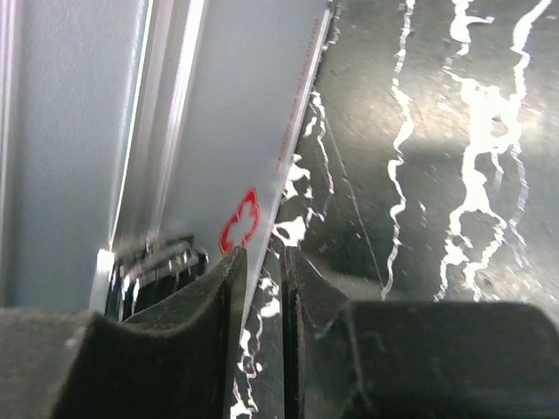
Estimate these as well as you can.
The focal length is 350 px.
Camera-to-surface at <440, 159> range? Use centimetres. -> Approx. 17.3 cm.
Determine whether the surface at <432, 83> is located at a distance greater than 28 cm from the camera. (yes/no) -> No.
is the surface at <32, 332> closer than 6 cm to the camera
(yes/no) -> Yes.
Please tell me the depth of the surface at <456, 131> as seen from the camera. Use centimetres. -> Approx. 16.9 cm.
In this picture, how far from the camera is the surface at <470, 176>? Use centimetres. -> Approx. 17.0 cm.
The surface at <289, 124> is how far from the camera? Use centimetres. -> Approx. 19.4 cm.
